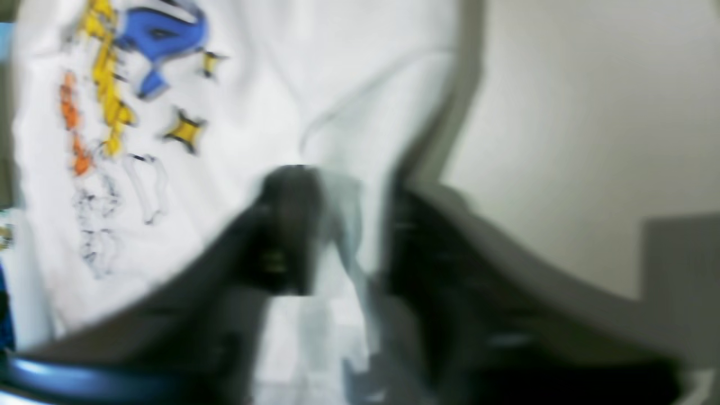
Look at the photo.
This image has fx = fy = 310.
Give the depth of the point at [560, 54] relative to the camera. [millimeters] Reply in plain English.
The point at [560, 54] is at a depth of 74 mm.
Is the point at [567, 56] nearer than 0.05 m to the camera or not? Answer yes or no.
No
